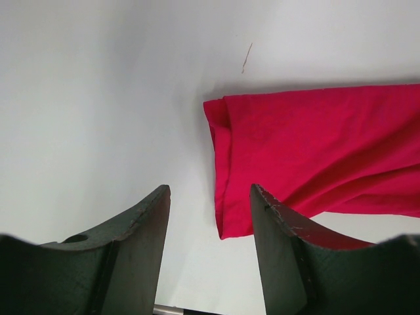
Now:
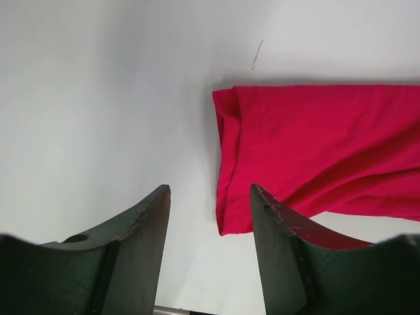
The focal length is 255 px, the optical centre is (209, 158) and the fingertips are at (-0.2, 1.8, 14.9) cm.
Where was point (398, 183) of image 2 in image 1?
[396, 181]
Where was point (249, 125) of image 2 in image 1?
[239, 134]
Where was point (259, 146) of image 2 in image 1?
[252, 153]
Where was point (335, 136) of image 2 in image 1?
[326, 140]
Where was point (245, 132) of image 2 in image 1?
[236, 141]
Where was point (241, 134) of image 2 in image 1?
[232, 143]
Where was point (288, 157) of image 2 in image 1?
[282, 162]
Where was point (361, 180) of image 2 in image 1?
[358, 181]
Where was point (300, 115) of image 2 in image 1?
[290, 121]
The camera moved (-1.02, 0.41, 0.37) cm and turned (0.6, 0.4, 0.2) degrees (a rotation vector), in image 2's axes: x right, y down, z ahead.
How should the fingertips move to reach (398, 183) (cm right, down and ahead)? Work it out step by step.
Same point in image 1: (396, 181)
Lens distortion: small
With the camera's turn undone = (396, 181) rotated by (-0.6, -0.4, -0.2) degrees = (394, 183)
Shift in x = 394 - 398 = -4 px, too small to triangulate
Estimated depth ≈ 25.8 cm
Right of the camera ≈ 19.6 cm
Down from the camera ≈ 2.6 cm
From the fingertips = (right, down, depth) - fingertips = (19.6, 2.6, 25.8) - (-0.2, 1.8, 14.9) = (19.8, 0.8, 10.9) cm
Between the fingers? no
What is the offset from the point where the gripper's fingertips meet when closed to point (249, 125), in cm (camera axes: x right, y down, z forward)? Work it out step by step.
Same point in image 1: (239, 134)
Lens distortion: small
With the camera's turn undone = (239, 134) rotated by (-0.6, -0.4, -0.2) degrees = (237, 137)
Shift in x = 237 - 249 = -12 px
Pixels from centre = 237 - 209 = 28 px
Depth = (focal length × move right - pixels from centre × move ahead) / shift = (255 × (-1.02) - 28 × 0.37) / (-12) = (-260.1 - 10.36) / (-12) = -270.46 / (-12) = 22.5 cm
Right of the camera = (x - centre x) × depth / focal length = (249 - 209) × 22.5 / 255 = 3.5 cm
Down from the camera = (y - centre y) × depth / focal length = (125 - 158) × 22.5 / 255 = -2.9 cm
From the fingertips = (right, down, depth) - fingertips = (3.5, -2.9, 22.5) - (-0.2, 1.8, 14.9) = (3.7, -4.7, 7.6) cm
Between the fingers? no
